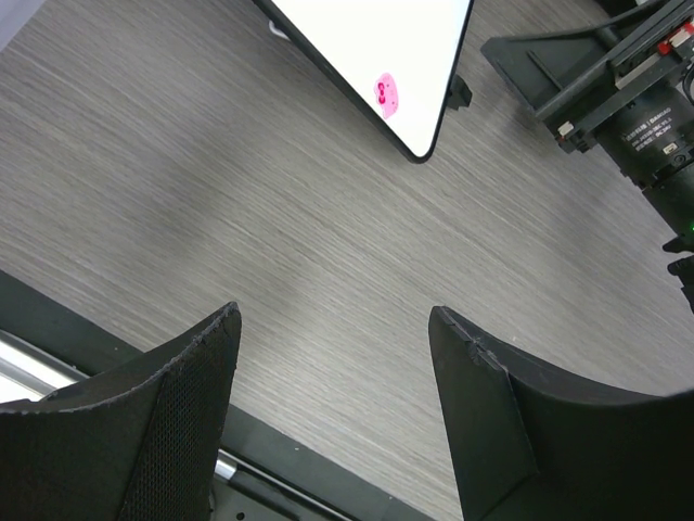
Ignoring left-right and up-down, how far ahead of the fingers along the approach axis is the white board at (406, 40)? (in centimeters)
22.1 centimetres

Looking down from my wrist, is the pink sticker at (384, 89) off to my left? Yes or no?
No

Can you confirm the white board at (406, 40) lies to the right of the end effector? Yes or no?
Yes

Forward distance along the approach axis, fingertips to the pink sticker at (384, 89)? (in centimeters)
18.5 centimetres

